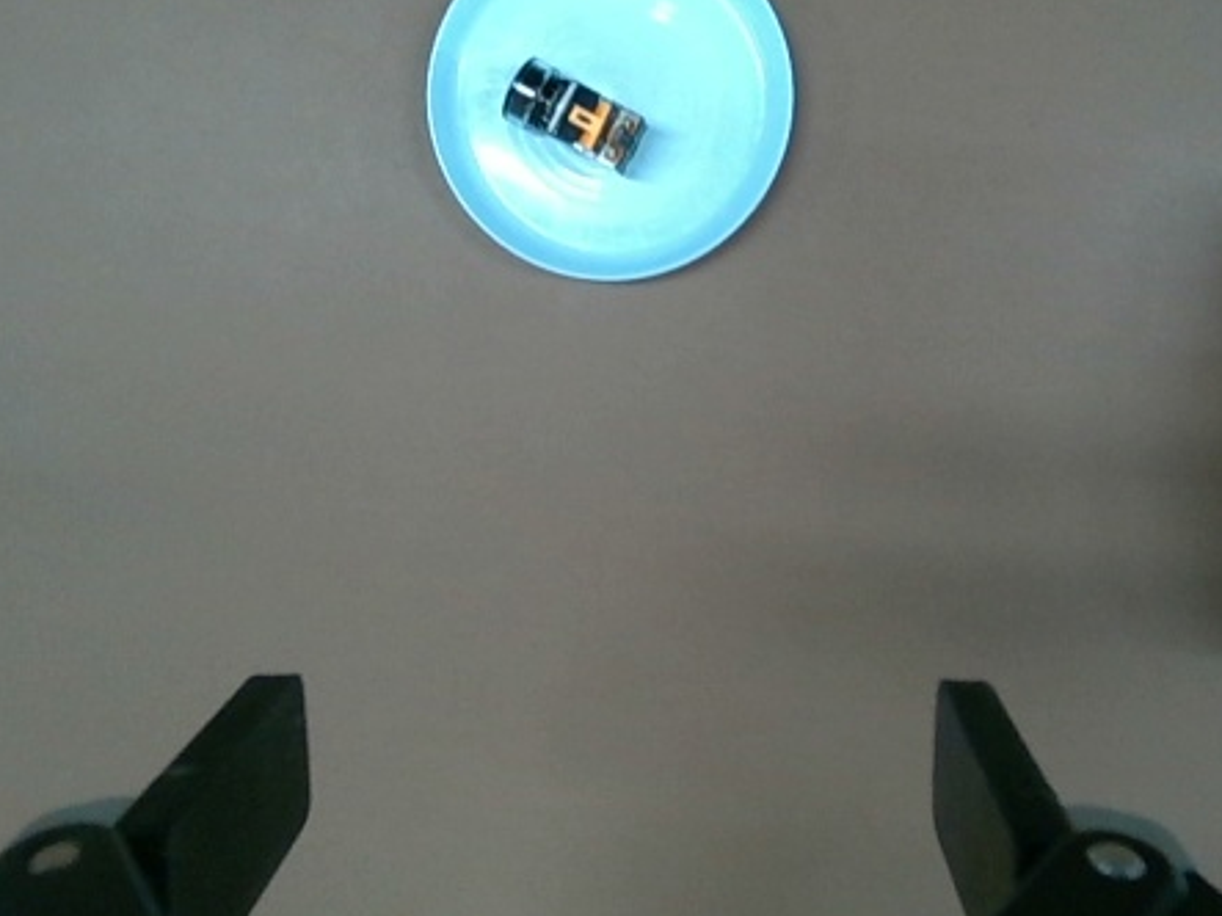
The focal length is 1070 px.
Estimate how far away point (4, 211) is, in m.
0.562
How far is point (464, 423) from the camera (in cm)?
56.5
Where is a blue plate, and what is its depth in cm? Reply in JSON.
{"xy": [633, 4], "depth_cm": 55.0}
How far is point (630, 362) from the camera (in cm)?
56.3
